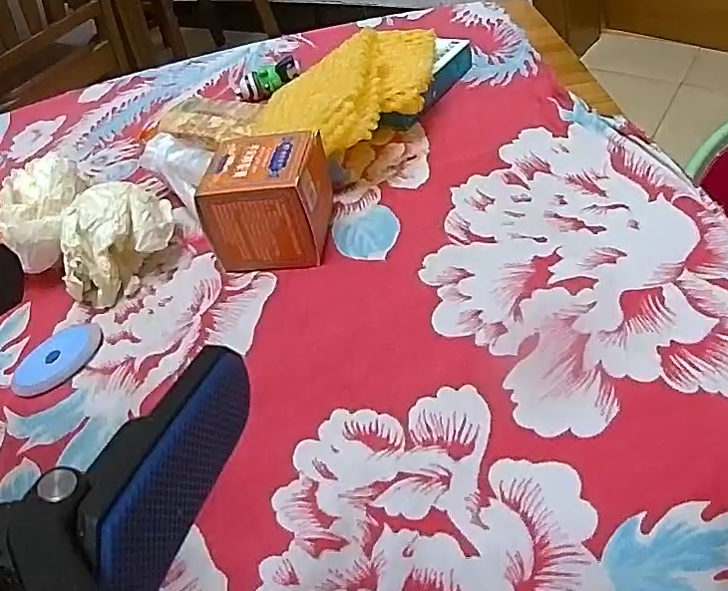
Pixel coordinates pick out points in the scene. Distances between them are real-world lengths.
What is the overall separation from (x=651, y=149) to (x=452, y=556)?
21.7 cm

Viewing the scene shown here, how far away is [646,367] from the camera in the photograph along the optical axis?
0.196 m

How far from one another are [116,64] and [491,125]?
1.176 m

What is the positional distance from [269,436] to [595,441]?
111 mm

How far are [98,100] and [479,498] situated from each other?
1.557ft

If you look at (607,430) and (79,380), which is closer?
(607,430)

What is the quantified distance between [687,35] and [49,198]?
1.659 meters

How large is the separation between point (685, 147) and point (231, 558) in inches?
49.02

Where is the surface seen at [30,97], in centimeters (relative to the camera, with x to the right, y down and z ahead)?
(-71.3, -35.6, 109.2)

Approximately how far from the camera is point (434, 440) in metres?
0.199

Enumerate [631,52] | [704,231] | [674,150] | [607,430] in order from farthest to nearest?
[631,52] > [674,150] > [704,231] > [607,430]

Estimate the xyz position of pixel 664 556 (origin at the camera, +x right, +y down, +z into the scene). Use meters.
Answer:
(0.079, 0.079, 0.149)

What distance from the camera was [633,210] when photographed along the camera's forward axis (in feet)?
0.821

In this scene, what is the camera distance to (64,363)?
25.9 cm

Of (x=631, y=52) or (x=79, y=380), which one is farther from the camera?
(x=631, y=52)

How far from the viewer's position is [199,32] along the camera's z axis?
87.99 inches

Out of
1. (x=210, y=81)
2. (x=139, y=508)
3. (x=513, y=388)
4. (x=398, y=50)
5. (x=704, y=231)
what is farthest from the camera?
(x=210, y=81)

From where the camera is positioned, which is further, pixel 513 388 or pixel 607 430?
pixel 513 388

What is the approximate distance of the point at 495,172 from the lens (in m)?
0.294

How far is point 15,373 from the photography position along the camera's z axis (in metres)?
0.261

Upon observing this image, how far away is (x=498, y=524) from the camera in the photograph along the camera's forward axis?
0.173 metres

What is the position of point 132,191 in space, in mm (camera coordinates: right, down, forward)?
(-119, -46, 293)

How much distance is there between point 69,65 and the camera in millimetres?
1133
